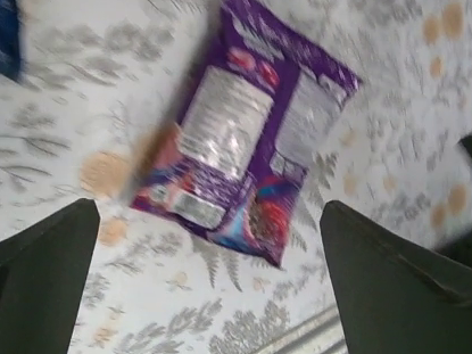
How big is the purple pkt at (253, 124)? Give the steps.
Actual size ≈ 15.9 cm
Edges: (203, 238), (296, 31)
Size in pixels = sqrt((296 - 203)^2 + (238 - 31)^2) = 227 px
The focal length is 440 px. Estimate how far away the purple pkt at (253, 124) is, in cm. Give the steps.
Depth = focal length * actual size / size in pixels = 440 * 15.9 / 227 = 30.8 cm
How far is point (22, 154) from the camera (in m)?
0.25
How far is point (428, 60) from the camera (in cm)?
44.8
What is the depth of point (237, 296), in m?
0.35
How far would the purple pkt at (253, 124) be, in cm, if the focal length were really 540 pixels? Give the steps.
Depth = focal length * actual size / size in pixels = 540 * 15.9 / 227 = 37.8 cm
